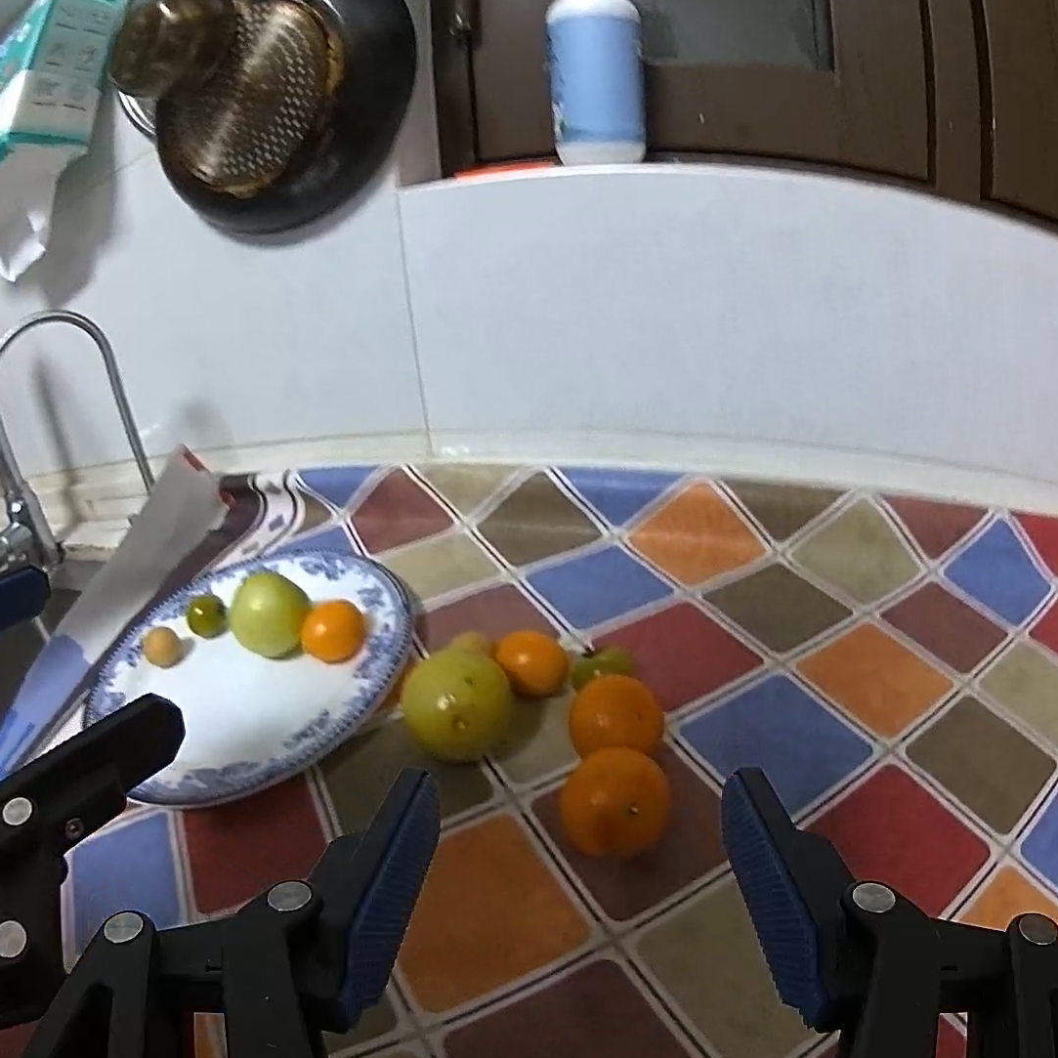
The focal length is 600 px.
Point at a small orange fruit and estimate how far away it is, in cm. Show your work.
Pixel: (535, 665)
Opposite edges: (516, 632), (553, 693)
Apparent size = √((553 - 516)² + (693 - 632)²) = 71 px
Actual size ≈ 3.4 cm
Depth = focal length · actual size / apparent size = 600 · 3.4 / 71 = 28.7 cm
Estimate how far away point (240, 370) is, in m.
0.422
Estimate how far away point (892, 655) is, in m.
0.306
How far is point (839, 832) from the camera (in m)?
0.224
